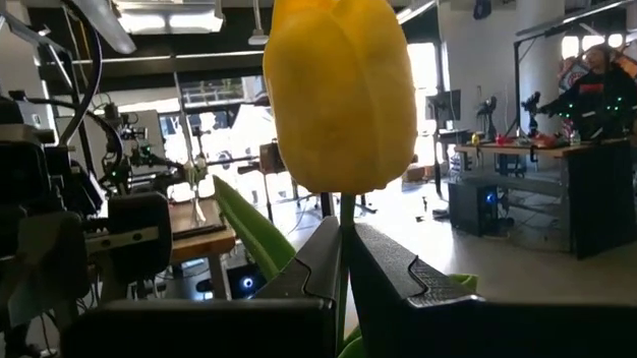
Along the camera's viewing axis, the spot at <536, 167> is 2808 mm out.
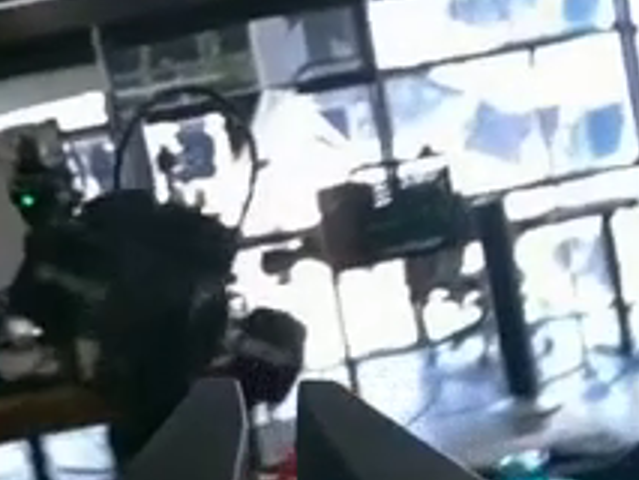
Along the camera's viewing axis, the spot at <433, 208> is 4318 mm out.
